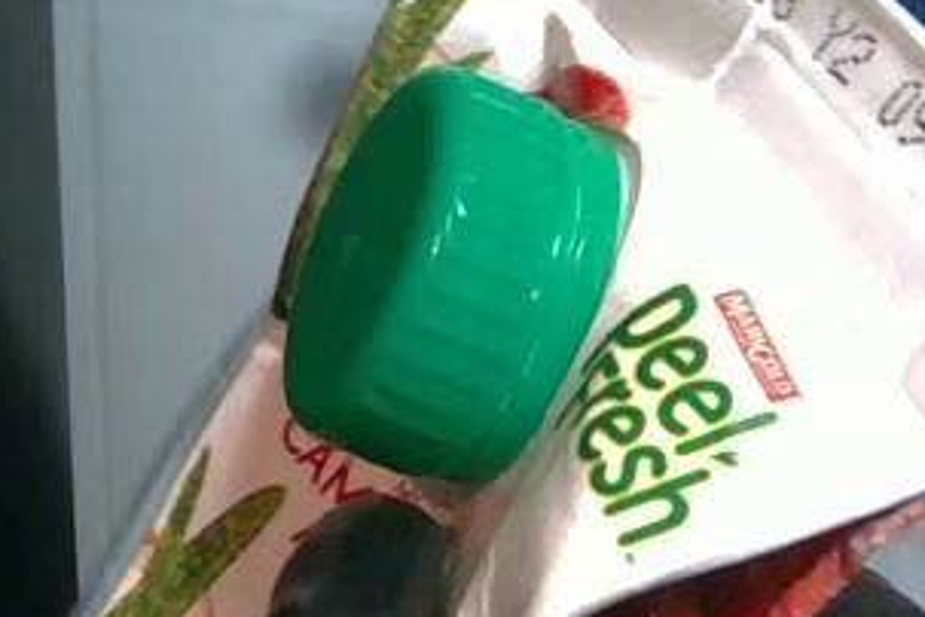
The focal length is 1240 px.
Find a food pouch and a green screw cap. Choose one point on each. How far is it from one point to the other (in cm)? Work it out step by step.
Food pouch: at (718, 435), depth ≈ 7.7 cm
Green screw cap: at (453, 270), depth ≈ 8.6 cm
Offset across the image ≈ 2.0 cm
Depth offset = 8.6 − 7.7 = 0.9 cm
Distance = √(offset across the image² + depth offset²) = √(2.0² + 0.9²) = 2.2 cm
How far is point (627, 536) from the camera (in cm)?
7.4
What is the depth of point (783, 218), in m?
0.087
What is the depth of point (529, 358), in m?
0.087
